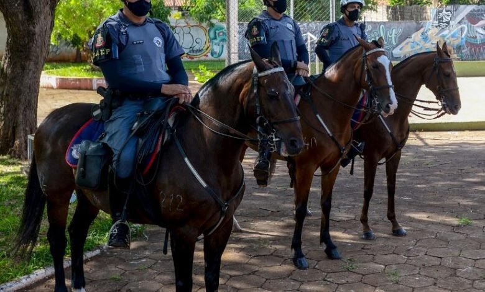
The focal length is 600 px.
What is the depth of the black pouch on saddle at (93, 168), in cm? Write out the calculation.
Opposite edges: (92, 140), (92, 190)
Actual size ≈ 36.0 cm
Apparent size = 190 - 140 = 50 px
Distance from the camera = focal length × actual size / apparent size = 600 × 36.0 / 50 = 432.0 cm
